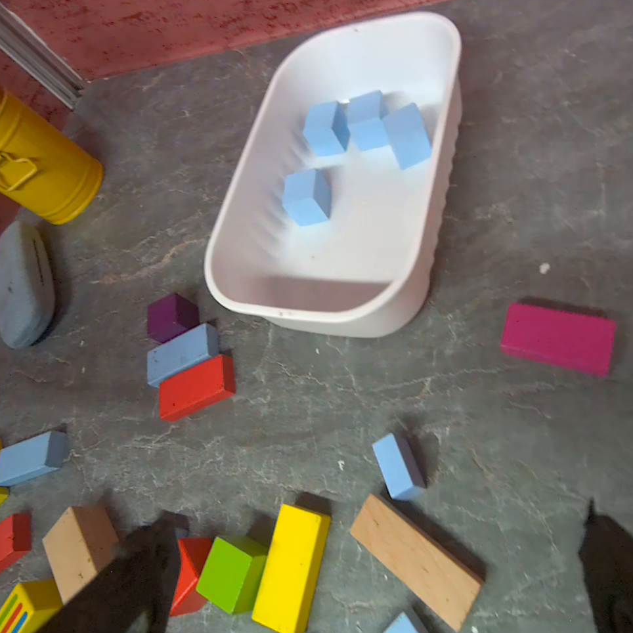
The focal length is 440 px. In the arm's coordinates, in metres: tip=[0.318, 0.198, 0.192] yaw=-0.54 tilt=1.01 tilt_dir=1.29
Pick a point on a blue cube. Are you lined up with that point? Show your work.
Blue cube: at (306, 192)
Going straight down, the gripper lands at: (501, 551)
Offset right in the picture ≈ -0.119 m
Offset up in the picture ≈ 0.239 m
Picture right, in the arm's axes = (cos(yaw), sin(yaw)) = (cos(-0.54), sin(-0.54)) = (0.858, -0.514)
Picture up, in the arm's axes = (-sin(yaw), cos(yaw)) = (0.514, 0.858)
Move = offset right × picture right + offset up × picture up = -0.119 × (0.858, -0.514) + 0.239 × (0.514, 0.858) = (0.021, 0.266) m
Target = tip + move = (0.318, 0.198) + (0.021, 0.266) = (0.339, 0.464) m
Distance to move = √(0.021² + 0.266²) = 0.267 m
Lined up (within 0.02 m)? 0.267 ≥ 0.02, so no
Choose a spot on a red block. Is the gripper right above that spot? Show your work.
Red block: at (4, 544)
Going straight down, the gripper lands at: (501, 551)
Offset right in the picture ≈ -0.382 m
Offset up in the picture ≈ 0.002 m
Picture right, in the arm's axes = (cos(yaw), sin(yaw)) = (cos(-0.54), sin(-0.54)) = (0.858, -0.514)
Picture up, in the arm's axes = (-sin(yaw), cos(yaw)) = (0.514, 0.858)
Move = offset right × picture right + offset up × picture up = -0.382 × (0.858, -0.514) + 0.002 × (0.514, 0.858) = (-0.327, 0.198) m
Target = tip + move = (0.318, 0.198) + (-0.327, 0.198) = (-0.009, 0.396) m
Distance to move = √((-0.327)² + 0.198²) = 0.382 m
Lined up (within 0.02 m)? 0.382 ≥ 0.02, so no
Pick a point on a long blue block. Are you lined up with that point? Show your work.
Long blue block: at (35, 457)
Going straight down, the gripper lands at: (501, 551)
Offset right in the picture ≈ -0.375 m
Offset up in the picture ≈ 0.063 m
Picture right, in the arm's axes = (cos(yaw), sin(yaw)) = (cos(-0.54), sin(-0.54)) = (0.858, -0.514)
Picture up, in the arm's axes = (-sin(yaw), cos(yaw)) = (0.514, 0.858)
Move = offset right × picture right + offset up × picture up = -0.375 × (0.858, -0.514) + 0.063 × (0.514, 0.858) = (-0.289, 0.247) m
Target = tip + move = (0.318, 0.198) + (-0.289, 0.247) = (0.029, 0.445) m
Distance to move = √((-0.289)² + 0.247²) = 0.380 m
Lined up (within 0.02 m)? 0.380 ≥ 0.02, so no
